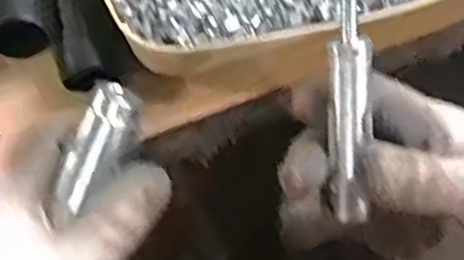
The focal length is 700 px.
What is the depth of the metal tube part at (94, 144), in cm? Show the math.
Edge pixels: (126, 88), (56, 226)
Real size ≈ 6.4 cm
Size in pixels = √((126 − 56)² + (226 − 88)²) = 155 px
Depth = focal length × real size ÷ size in pixels = 700 × 6.4 ÷ 155 = 28.9 cm
